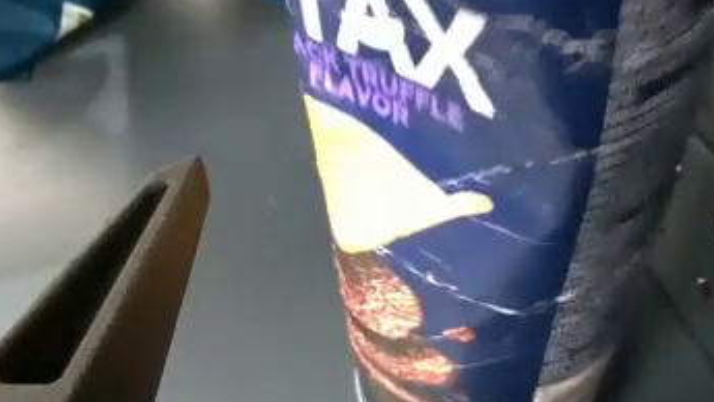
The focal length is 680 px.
| the can @ x=468, y=204 observed depth (cm) | 9.1 |
| distance camera to point x=261, y=177 (cm) | 24.5 |
| point x=170, y=284 farther than point x=613, y=79 by (cm) | 2.9 |
